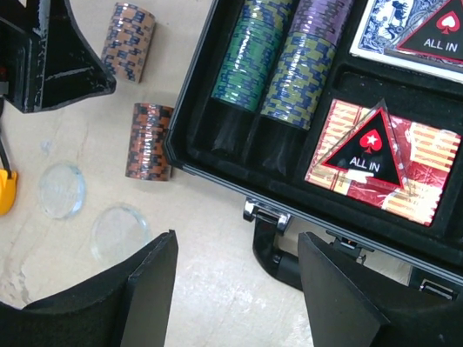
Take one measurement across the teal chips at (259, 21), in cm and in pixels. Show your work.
Actual size ≈ 3.7 cm
Opposite edges: (240, 15), (284, 30)
Size in pixels = √((284 − 240)² + (30 − 15)²) = 46 px
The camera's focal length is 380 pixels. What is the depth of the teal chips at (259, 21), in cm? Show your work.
Distance = focal length × actual size / size in pixels = 380 × 3.7 / 46 = 30.6 cm
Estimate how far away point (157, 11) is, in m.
0.383
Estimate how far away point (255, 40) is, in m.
0.293
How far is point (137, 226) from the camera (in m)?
0.361
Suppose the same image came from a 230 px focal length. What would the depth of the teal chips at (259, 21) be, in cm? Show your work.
Distance = focal length × actual size / size in pixels = 230 × 3.7 / 46 = 18.5 cm
